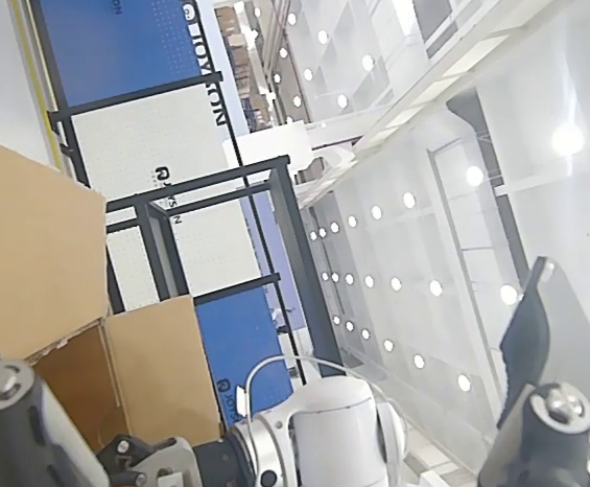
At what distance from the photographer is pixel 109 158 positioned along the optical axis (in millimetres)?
3067

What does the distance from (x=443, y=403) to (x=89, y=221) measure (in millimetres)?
7098

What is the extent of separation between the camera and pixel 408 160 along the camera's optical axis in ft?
21.91

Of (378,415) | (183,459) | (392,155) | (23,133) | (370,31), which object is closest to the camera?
(183,459)

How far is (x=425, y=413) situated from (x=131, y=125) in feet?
18.83

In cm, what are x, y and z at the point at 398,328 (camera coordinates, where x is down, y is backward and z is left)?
(122.7, -723.6, -148.9)

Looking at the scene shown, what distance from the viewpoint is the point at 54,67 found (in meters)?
3.04

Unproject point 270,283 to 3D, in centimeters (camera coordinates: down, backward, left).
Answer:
(25.1, -313.5, 15.0)

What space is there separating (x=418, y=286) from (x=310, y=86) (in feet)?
10.11

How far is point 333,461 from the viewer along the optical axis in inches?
16.15

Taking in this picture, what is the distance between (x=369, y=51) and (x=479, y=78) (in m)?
1.37

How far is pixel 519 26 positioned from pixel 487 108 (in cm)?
90.3

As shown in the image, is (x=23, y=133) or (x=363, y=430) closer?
(x=363, y=430)

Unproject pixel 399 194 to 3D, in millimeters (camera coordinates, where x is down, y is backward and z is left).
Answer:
(-669, -6936, -1442)

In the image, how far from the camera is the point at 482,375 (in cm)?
619.9

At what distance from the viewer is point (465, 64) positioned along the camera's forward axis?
547.7cm

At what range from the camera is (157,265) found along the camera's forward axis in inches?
45.17

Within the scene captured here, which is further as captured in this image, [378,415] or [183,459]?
[378,415]

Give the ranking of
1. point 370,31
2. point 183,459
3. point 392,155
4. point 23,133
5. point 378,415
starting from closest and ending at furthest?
point 183,459 < point 378,415 < point 23,133 < point 370,31 < point 392,155

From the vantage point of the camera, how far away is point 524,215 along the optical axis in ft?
17.77

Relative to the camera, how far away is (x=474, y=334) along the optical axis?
20.328ft

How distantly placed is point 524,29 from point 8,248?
582.6cm
